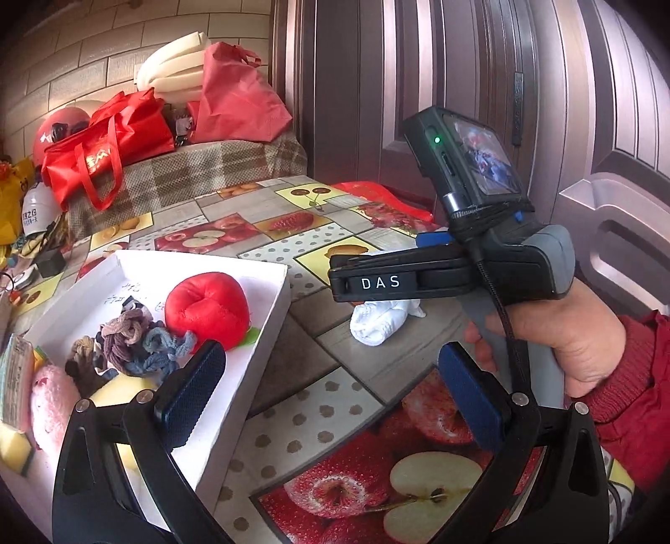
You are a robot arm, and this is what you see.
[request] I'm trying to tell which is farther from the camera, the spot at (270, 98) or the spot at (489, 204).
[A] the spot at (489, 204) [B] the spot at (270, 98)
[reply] [B] the spot at (270, 98)
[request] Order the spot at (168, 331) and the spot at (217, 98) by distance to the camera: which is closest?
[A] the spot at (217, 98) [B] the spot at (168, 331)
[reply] [B] the spot at (168, 331)
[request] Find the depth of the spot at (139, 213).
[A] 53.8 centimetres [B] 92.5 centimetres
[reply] [A] 53.8 centimetres
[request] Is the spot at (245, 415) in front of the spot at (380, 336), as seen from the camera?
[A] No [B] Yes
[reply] [B] Yes
